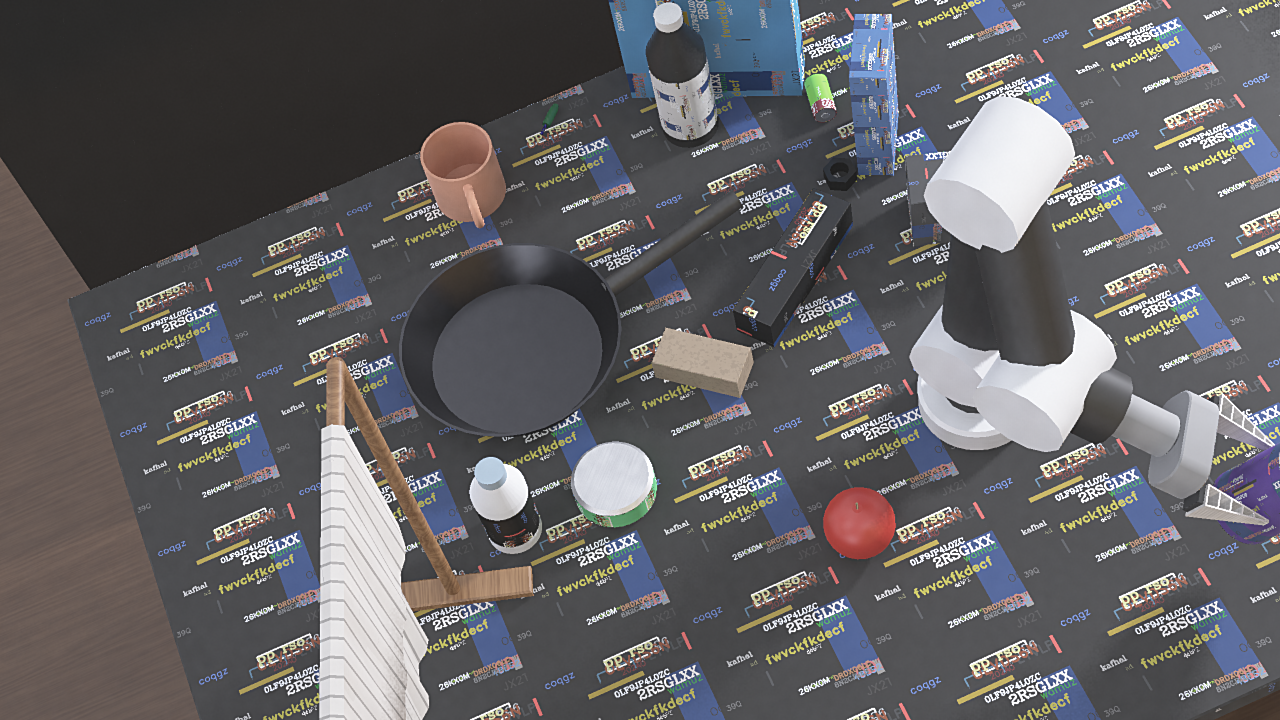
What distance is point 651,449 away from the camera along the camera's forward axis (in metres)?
2.214

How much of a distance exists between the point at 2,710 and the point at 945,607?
5.122 feet

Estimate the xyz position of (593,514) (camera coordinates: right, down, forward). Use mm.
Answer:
(-47, 156, 2154)

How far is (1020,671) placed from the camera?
6.665ft

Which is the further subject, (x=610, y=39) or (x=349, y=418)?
(x=610, y=39)

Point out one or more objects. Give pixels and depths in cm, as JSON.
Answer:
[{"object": "nut", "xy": [840, 181], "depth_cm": 233.1}]

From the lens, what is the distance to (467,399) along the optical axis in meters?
2.273

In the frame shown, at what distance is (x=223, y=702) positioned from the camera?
213.7cm

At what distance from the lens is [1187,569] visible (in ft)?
6.758

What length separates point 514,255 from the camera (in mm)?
2323

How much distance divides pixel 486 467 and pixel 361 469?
32.7 cm

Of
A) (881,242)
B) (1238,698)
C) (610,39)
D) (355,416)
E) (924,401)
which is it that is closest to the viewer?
(355,416)

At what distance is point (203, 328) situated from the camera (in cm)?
237.6

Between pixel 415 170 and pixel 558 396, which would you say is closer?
pixel 558 396

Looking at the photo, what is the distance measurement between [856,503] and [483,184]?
1.917ft

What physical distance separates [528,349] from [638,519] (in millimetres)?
245

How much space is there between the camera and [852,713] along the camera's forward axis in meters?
2.034

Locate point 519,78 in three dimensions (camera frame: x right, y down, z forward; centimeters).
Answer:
(-15.2, -35.6, 269.7)
